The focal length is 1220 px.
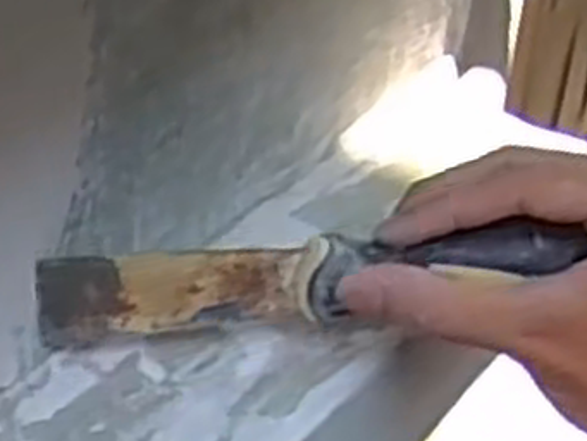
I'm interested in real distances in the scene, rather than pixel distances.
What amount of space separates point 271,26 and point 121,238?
10.5cm

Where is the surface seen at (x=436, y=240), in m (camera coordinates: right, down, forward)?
(0.045, 0.006, 0.412)

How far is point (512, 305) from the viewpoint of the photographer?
403 millimetres

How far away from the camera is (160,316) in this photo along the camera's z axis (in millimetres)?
412

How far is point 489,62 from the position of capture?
0.77 meters

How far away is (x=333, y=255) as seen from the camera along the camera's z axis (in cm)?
40.9

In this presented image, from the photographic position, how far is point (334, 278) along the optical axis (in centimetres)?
40.8

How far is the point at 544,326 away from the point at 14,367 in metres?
0.17

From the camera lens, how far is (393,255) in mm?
413

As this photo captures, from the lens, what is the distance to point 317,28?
505 mm

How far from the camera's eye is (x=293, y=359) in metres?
0.43

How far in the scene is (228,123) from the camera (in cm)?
46.6

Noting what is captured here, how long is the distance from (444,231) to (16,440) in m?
0.15

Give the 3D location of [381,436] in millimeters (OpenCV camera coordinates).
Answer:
(30, 77, 460)

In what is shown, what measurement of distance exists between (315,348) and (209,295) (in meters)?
0.05

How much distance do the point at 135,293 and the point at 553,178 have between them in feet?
0.45

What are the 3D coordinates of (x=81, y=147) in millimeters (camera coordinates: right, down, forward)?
(-68, -23, 391)
